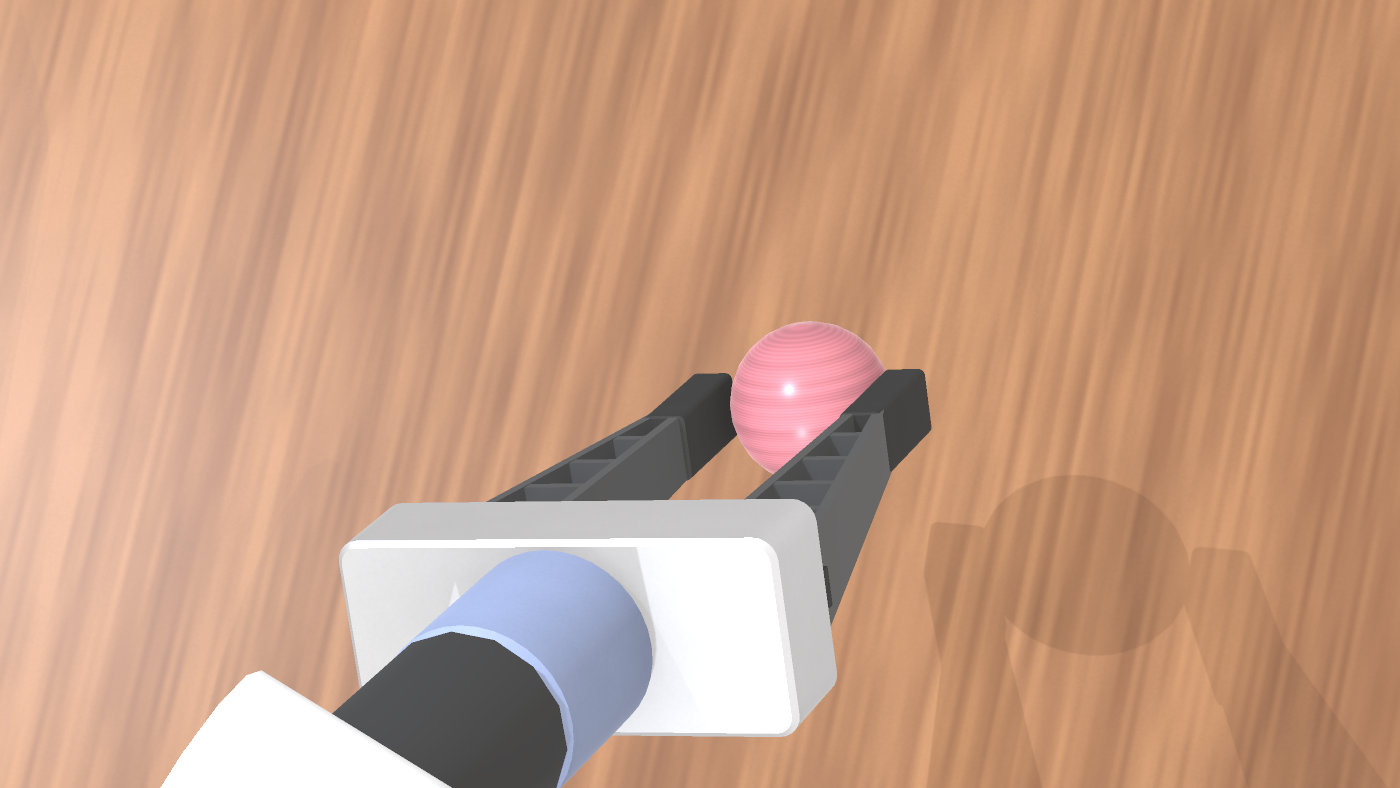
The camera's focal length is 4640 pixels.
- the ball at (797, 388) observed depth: 105 cm.
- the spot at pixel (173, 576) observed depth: 118 cm.
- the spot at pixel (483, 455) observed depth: 118 cm.
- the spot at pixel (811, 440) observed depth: 105 cm.
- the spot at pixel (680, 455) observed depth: 105 cm.
